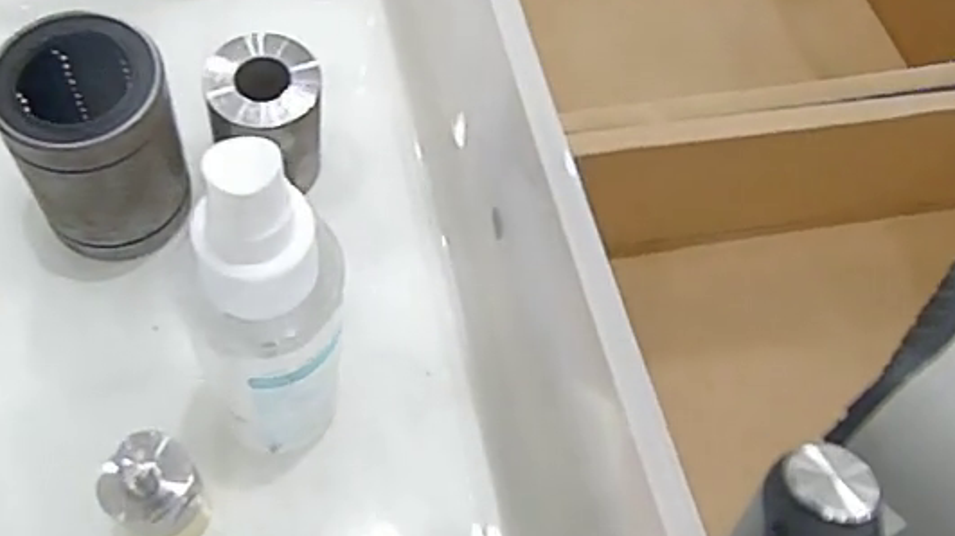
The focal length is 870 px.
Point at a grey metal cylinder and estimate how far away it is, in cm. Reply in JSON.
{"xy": [76, 96], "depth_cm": 28.2}
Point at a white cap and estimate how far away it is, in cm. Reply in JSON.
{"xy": [252, 222], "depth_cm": 16.6}
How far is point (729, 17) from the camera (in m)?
0.370
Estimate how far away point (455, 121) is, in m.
0.296
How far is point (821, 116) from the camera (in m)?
0.266
